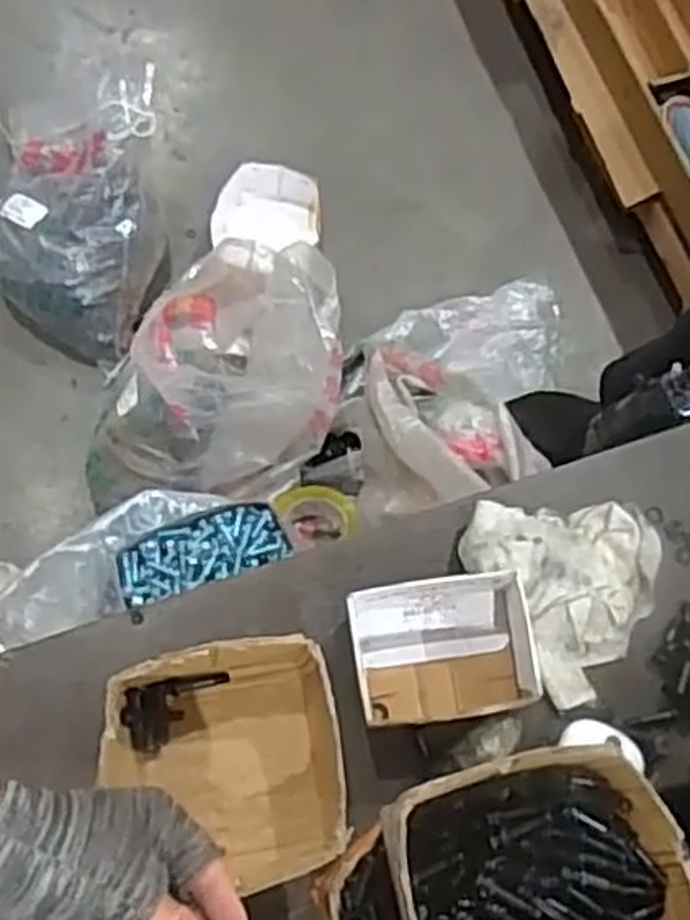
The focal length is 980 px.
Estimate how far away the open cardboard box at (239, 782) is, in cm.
62.9
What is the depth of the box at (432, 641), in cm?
66.8
